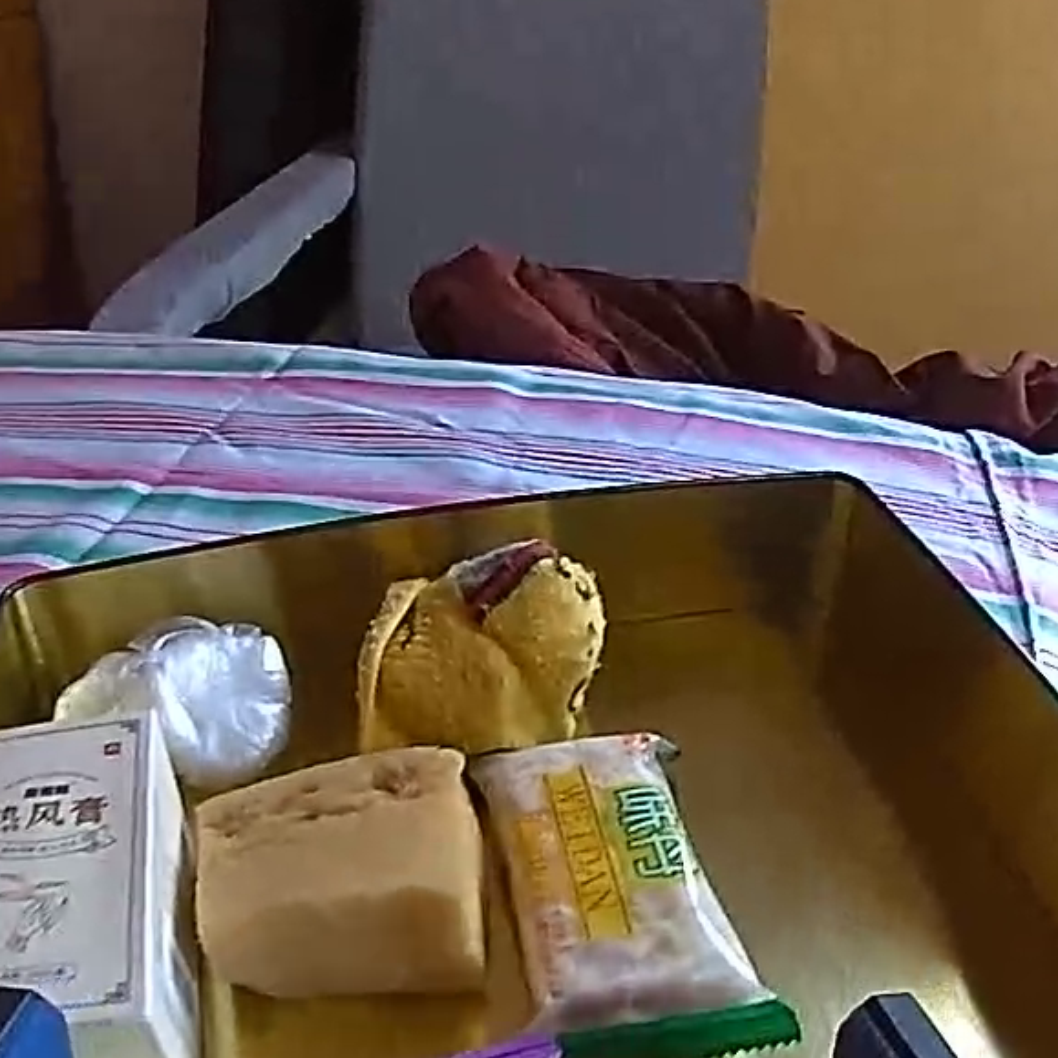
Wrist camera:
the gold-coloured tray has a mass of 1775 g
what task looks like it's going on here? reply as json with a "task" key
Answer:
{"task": "picking up or placing items in a tray with a gripper"}
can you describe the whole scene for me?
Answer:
a shiny gold-coloured tray holds a white box with chinese writing, a pale tan spongy block, a wrapped snack, a crumpled clear plastic bundle and a yellow item with a dark red patch. it's sitting by a striped cloth in pink, white and green, with some dark reddish-brown fabric behind. dark gripper tips poke in at the bottom edge.
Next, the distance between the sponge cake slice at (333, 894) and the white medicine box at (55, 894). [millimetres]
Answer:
62
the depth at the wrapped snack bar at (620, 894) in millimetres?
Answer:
258
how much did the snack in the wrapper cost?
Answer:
can't tell from the photo
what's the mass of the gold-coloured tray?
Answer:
1775 g
